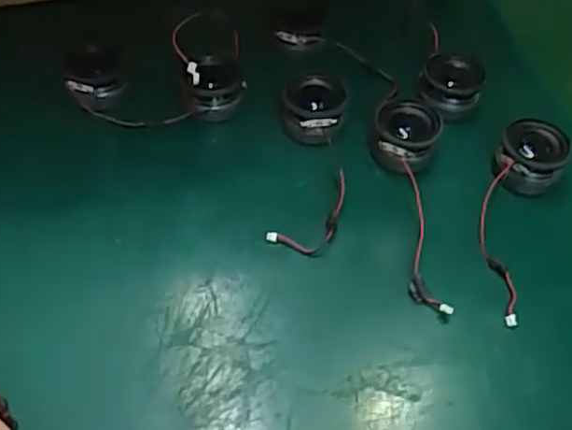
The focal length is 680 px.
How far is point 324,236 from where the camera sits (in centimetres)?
35.6

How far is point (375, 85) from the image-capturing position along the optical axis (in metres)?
0.414

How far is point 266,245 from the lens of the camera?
35.6cm

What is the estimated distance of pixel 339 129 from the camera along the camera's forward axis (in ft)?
1.301

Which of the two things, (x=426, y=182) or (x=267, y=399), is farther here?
(x=426, y=182)

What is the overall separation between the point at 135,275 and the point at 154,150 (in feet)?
0.272

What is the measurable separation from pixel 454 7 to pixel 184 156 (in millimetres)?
234

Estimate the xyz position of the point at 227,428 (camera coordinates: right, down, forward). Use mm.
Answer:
(-26, 93, 299)

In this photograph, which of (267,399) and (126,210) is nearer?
(267,399)

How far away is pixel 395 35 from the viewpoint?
0.476 m

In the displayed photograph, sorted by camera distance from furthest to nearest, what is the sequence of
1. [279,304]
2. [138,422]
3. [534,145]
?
[534,145], [279,304], [138,422]

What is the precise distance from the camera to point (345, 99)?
39.2 cm

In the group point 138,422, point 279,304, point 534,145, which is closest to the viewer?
point 138,422

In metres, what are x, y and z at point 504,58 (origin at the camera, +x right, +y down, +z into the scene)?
(0.157, -0.113, 0.487)

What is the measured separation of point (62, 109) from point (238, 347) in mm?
191

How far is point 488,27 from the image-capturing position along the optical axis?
0.488m

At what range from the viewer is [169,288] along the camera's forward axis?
34.1 cm

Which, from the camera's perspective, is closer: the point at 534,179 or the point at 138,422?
the point at 138,422

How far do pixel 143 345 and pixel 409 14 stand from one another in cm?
29.1

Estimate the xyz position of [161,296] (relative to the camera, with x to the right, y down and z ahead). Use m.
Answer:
(-0.061, 0.040, 0.338)

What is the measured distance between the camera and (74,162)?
392 millimetres

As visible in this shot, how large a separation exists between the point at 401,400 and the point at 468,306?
2.39 inches

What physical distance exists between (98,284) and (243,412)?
0.098m
